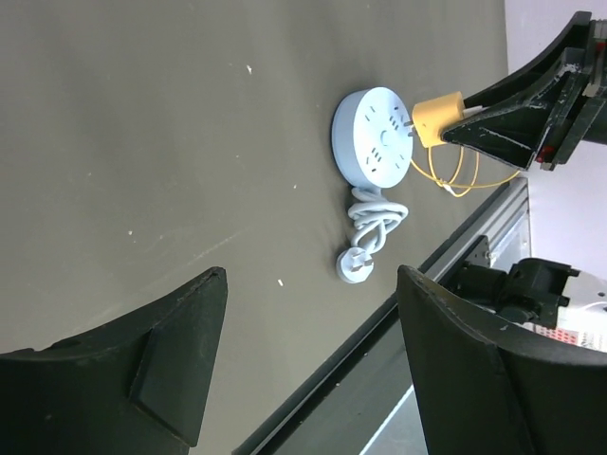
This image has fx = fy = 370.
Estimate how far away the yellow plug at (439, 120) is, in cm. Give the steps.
Actual size ≈ 4.4 cm
Endpoints: (415, 128), (463, 113)
Size in pixels = √((463 - 415)² + (128 - 113)²) = 50 px
Depth = focal length · actual size / size in pixels = 370 · 4.4 / 50 = 32.6 cm
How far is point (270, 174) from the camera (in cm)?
32.2
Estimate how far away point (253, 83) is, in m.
0.298
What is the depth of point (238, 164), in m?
0.299
